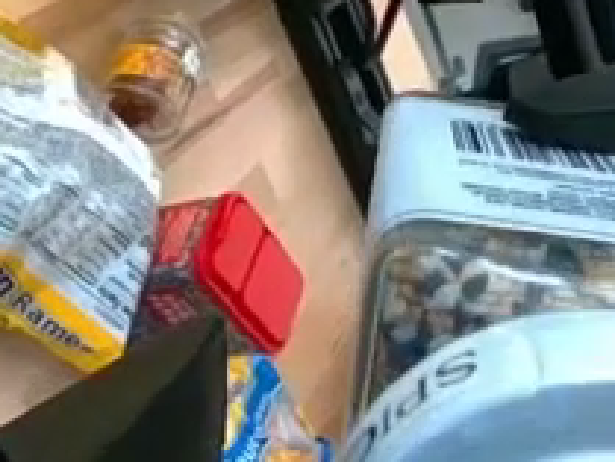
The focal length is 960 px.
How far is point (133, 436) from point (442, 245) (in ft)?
0.11

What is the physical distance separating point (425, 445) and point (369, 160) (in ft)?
1.87

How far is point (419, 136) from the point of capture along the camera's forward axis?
0.427 feet

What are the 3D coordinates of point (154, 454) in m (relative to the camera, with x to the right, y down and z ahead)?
(-0.013, 0.019, 0.085)

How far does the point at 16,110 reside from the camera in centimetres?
36.5

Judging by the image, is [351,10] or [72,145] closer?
[72,145]

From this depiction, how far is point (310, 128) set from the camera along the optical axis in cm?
61.9

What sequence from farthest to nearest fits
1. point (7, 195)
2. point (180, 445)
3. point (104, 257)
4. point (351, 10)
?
point (351, 10) → point (104, 257) → point (7, 195) → point (180, 445)

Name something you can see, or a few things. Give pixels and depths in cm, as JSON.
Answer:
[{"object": "jar", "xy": [587, 398], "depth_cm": 6.7}]

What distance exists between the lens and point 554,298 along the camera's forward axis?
0.298 feet

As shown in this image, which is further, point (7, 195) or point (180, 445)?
point (7, 195)

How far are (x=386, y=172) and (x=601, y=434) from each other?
5.8cm

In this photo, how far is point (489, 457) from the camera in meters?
0.07

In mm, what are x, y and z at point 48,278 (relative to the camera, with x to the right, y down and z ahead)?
(-97, 18, 375)

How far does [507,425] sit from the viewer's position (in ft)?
0.22

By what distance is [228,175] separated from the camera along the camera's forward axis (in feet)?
1.77

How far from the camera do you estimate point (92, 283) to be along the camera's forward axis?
384 mm

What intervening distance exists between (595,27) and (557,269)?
999 millimetres
